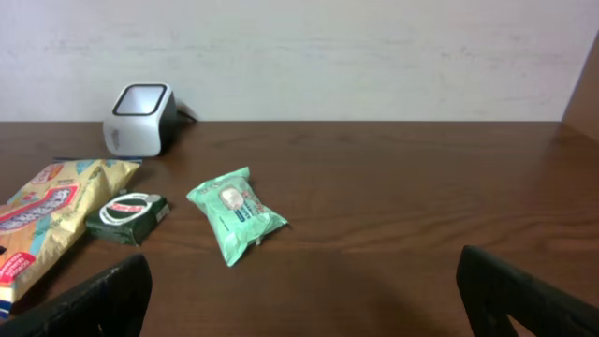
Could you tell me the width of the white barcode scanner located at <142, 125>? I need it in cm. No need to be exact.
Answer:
14
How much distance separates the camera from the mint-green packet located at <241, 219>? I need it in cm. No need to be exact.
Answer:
31
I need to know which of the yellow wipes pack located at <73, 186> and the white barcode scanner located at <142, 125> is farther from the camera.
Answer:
white barcode scanner
